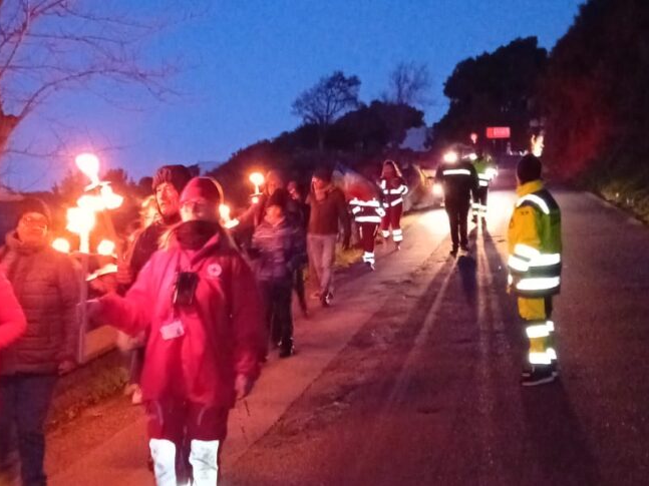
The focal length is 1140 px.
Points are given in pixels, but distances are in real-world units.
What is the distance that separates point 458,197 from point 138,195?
307 inches

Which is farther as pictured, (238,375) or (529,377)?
(529,377)

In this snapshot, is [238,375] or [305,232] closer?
[238,375]

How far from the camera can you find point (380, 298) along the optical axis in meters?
15.6

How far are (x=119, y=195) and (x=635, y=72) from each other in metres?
37.4

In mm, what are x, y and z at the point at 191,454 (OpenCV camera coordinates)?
(-627, 996, 5337)

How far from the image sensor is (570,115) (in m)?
54.9

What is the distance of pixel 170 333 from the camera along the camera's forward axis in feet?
17.0

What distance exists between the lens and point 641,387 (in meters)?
9.39

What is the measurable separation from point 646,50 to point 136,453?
118 feet

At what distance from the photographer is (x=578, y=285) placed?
51.7 feet

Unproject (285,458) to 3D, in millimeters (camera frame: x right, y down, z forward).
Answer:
(-266, 1468, 7745)

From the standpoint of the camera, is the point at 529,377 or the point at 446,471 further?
the point at 529,377

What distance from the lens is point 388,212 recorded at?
2242cm

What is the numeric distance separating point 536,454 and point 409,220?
22.3 meters

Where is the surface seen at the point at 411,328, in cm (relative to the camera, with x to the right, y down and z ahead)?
(99, 97, 1300)

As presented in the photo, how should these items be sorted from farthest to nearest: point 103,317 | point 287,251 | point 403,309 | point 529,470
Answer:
point 403,309, point 287,251, point 529,470, point 103,317

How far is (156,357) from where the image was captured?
5.23 m

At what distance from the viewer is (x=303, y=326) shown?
13617 millimetres

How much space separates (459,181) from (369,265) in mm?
2071

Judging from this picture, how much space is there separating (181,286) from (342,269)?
14.5 meters

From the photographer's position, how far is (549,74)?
58119 mm

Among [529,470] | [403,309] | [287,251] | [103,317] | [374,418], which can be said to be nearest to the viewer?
[103,317]
